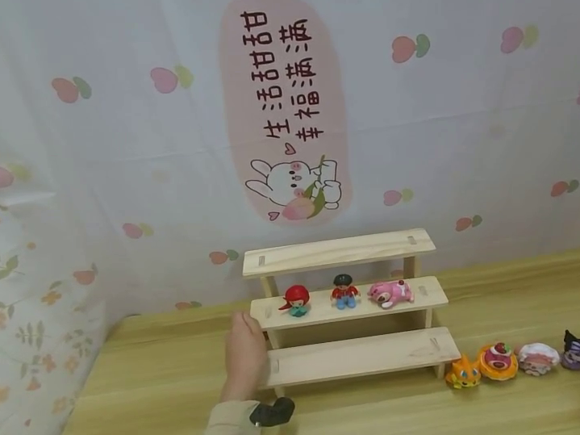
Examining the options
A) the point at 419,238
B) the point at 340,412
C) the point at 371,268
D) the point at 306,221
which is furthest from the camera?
the point at 371,268

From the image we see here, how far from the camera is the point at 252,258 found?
1.994 feet

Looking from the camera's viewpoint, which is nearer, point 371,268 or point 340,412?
point 340,412

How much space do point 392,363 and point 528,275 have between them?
353 millimetres

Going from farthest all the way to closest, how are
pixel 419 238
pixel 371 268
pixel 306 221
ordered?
pixel 371 268
pixel 306 221
pixel 419 238

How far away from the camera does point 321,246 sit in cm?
61.0

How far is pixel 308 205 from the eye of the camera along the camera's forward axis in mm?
624

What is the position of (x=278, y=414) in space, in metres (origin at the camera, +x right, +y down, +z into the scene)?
(-0.014, 0.275, 0.463)

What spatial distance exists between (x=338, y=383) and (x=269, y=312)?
0.165 metres

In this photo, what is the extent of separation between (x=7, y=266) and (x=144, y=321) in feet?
0.856

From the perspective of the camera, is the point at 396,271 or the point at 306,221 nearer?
the point at 306,221

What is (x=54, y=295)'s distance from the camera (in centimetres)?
61.8

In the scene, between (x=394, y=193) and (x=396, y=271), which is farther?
(x=396, y=271)

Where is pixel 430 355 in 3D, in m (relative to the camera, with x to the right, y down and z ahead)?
(0.202, 0.220, 0.515)

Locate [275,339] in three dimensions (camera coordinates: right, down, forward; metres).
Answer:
(-0.022, 0.207, 0.572)

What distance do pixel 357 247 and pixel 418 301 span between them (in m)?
0.131

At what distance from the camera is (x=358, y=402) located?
0.526m

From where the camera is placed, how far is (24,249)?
55.7cm

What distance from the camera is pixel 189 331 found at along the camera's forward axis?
2.310 feet

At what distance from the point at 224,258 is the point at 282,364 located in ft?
0.768

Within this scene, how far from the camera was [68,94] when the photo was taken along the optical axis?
518 millimetres

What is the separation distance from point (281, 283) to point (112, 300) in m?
0.313

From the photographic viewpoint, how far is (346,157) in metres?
0.575
